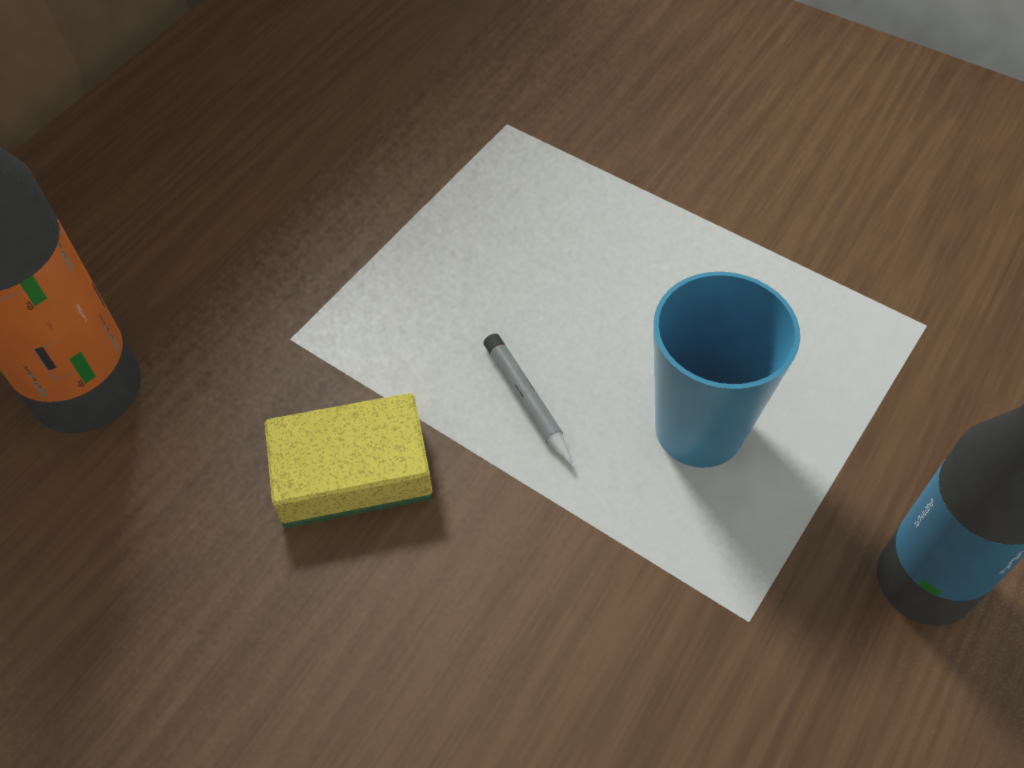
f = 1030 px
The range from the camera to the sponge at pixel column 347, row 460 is 64.3 cm.
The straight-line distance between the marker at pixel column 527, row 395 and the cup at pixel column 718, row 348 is 13.0 cm.
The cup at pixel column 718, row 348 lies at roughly 66.7 cm from the camera.
